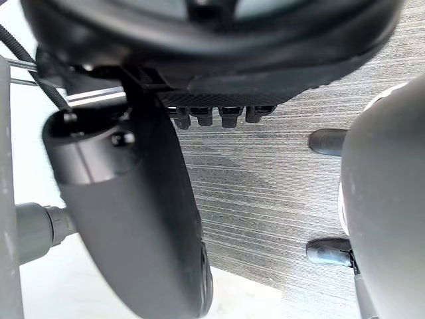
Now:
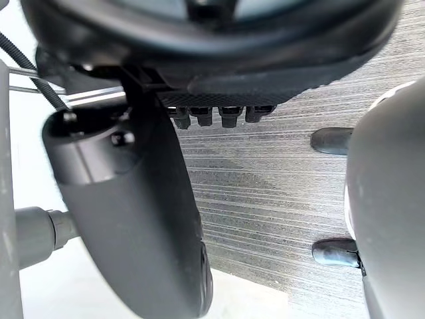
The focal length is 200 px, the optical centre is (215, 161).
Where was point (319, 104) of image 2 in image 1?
[318, 105]
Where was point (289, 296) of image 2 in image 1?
[282, 293]
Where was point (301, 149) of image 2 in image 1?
[298, 150]
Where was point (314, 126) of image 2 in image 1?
[312, 127]
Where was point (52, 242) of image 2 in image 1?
[50, 238]
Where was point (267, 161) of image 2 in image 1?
[265, 161]
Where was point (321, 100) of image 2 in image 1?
[320, 101]
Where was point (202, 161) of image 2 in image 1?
[200, 158]
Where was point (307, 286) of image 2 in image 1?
[300, 283]
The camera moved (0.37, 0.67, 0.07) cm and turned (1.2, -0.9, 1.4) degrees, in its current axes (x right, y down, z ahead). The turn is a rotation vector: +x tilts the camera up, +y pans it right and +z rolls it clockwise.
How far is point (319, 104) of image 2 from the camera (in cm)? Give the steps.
Match in image 1: (318, 105)
Lens distortion: small
Without the rotation = (318, 105) rotated by (-1.2, 0.9, -1.4) degrees = (320, 107)
Parallax in y = 107 - 104 = 3 px, too small to triangulate
Depth by eye ≈ 55.8 cm
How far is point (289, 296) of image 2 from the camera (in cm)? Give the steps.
Match in image 1: (282, 293)
Lens distortion: small
Without the rotation = (282, 293) rotated by (-1.2, 0.9, -1.4) degrees = (290, 298)
Parallax in y = 298 - 296 = 2 px, too small to triangulate
Depth by eye ≈ 61.6 cm
